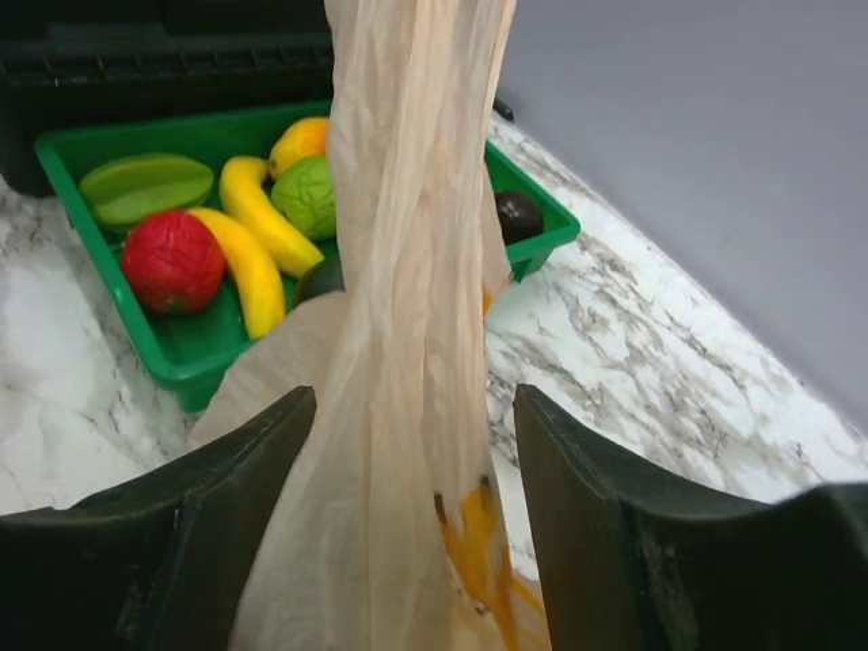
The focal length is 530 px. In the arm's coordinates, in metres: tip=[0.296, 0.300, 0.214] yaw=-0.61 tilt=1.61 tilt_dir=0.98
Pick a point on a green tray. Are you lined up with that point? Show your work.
Green tray: pixel (185, 351)
Where the gripper would land, going straight down: (328, 603)
Gap right in the image ≈ -0.119 m
Gap up in the image ≈ 0.149 m
Image right, in the arm's axes = (cos(yaw), sin(yaw)) = (cos(-0.61), sin(-0.61)) = (0.820, -0.573)
Image up, in the arm's axes = (-sin(yaw), cos(yaw)) = (0.573, 0.820)
Move = gap right · image right + gap up · image up = -0.119 · (0.820, -0.573) + 0.149 · (0.573, 0.820) = (-0.012, 0.190) m
Goal = tip + move = (0.296, 0.300) + (-0.012, 0.190) = (0.284, 0.490) m
Length of the move = √((-0.012)² + 0.190²) = 0.190 m
Lined up (within 0.02 m)? 0.190 ≥ 0.02, so no
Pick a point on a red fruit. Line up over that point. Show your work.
Red fruit: pixel (172, 263)
Where the gripper would land, going straight down: (328, 603)
Gap right in the image ≈ -0.131 m
Gap up in the image ≈ 0.175 m
Image right, in the arm's axes = (cos(yaw), sin(yaw)) = (cos(-0.61), sin(-0.61)) = (0.820, -0.573)
Image up, in the arm's axes = (-sin(yaw), cos(yaw)) = (0.573, 0.820)
Move = gap right · image right + gap up · image up = -0.131 · (0.820, -0.573) + 0.175 · (0.573, 0.820) = (-0.007, 0.219) m
Goal = tip + move = (0.296, 0.300) + (-0.007, 0.219) = (0.289, 0.519) m
Length of the move = √((-0.007)² + 0.219²) = 0.219 m
Already lined up (within 0.02 m)? 0.219 ≥ 0.02, so no
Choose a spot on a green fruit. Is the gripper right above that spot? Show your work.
Green fruit: pixel (303, 193)
Where the gripper would land, going straight down: (328, 603)
Gap right in the image ≈ -0.065 m
Gap up in the image ≈ 0.276 m
Image right, in the arm's axes = (cos(yaw), sin(yaw)) = (cos(-0.61), sin(-0.61)) = (0.820, -0.573)
Image up, in the arm's axes = (-sin(yaw), cos(yaw)) = (0.573, 0.820)
Move = gap right · image right + gap up · image up = -0.065 · (0.820, -0.573) + 0.276 · (0.573, 0.820) = (0.105, 0.264) m
Goal = tip + move = (0.296, 0.300) + (0.105, 0.264) = (0.401, 0.564) m
Length of the move = √(0.105² + 0.264²) = 0.284 m
Lined up (within 0.02 m)? 0.284 ≥ 0.02, so no
